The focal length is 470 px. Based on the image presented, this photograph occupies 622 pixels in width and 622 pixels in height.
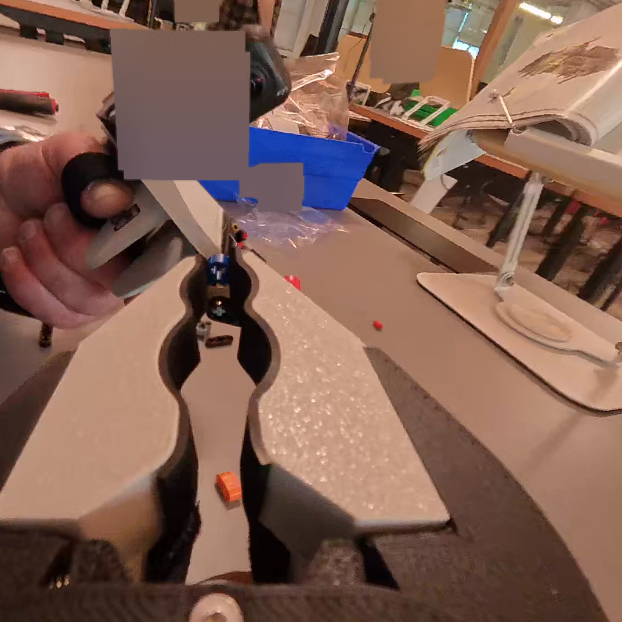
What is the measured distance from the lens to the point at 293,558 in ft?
0.72

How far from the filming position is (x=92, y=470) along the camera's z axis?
0.07 m

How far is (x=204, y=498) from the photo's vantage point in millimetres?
231

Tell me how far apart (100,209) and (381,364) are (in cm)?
14.7

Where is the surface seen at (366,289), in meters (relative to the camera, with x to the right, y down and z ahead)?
(0.053, -0.022, 0.512)

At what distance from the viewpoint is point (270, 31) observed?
95.91 inches

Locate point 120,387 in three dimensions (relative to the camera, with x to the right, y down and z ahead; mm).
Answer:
(-34, 14, 79)

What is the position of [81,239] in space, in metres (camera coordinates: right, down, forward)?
(-0.109, -0.034, 0.205)

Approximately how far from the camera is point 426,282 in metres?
0.57

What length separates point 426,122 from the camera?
229.9 cm

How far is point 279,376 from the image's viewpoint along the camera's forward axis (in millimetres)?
88

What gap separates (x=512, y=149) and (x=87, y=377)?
52.1 centimetres

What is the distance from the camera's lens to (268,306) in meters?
0.11

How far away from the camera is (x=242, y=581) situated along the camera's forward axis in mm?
205
